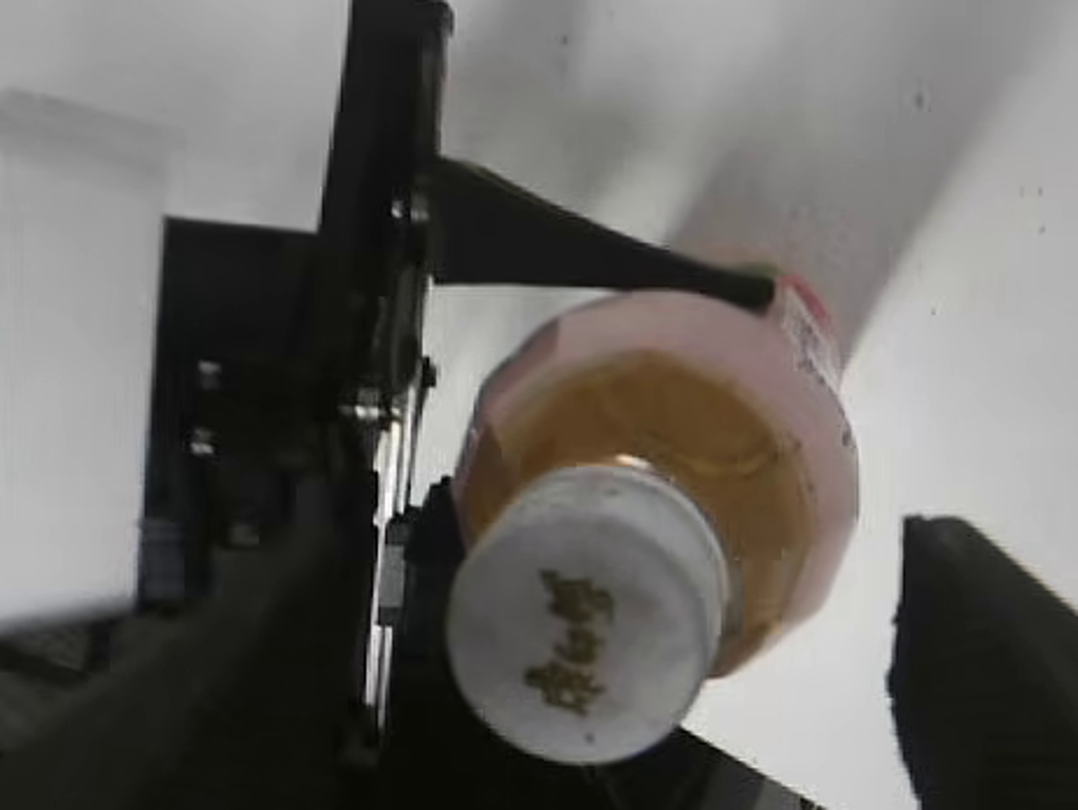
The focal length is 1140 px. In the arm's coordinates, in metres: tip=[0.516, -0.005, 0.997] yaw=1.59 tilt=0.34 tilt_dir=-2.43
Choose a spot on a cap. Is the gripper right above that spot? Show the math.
Cap: pixel (582, 608)
Spot straight below the gripper: (627, 607)
Gap right in the image ≈ -0.004 m
Gap up in the image ≈ 0.000 m
Image right, in the arm's axes = (cos(yaw), sin(yaw)) = (cos(1.59), sin(1.59)) = (-0.019, 1.000)
Image up, in the arm's axes = (-sin(yaw), cos(yaw)) = (-1.000, -0.019)
Move = gap right × image right + gap up × image up = -0.004 × (-0.019, 1.000) + 0.000 × (-1.000, -0.019) = (0.000, -0.004) m
Target = tip + move = (0.516, -0.005) + (0.000, -0.004) = (0.516, -0.009) m
Distance to move = √(0.000² + (-0.004)²) = 0.004 m
Lined up (within 0.02 m)? 0.004 < 0.02, so yes
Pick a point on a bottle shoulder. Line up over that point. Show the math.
Bottle shoulder: pixel (785, 447)
Spot straight below the gripper: (627, 607)
Gap right in the image ≈ 0.013 m
Gap up in the image ≈ 0.008 m
Image right, in the arm's axes = (cos(yaw), sin(yaw)) = (cos(1.59), sin(1.59)) = (-0.019, 1.000)
Image up, in the arm's axes = (-sin(yaw), cos(yaw)) = (-1.000, -0.019)
Move = gap right × image right + gap up × image up = 0.013 × (-0.019, 1.000) + 0.008 × (-1.000, -0.019) = (-0.008, 0.013) m
Target = tip + move = (0.516, -0.005) + (-0.008, 0.013) = (0.508, 0.008) m
Distance to move = √((-0.008)² + 0.013²) = 0.015 m
Lined up to begin with (within 0.02 m)? 0.015 < 0.02, so yes
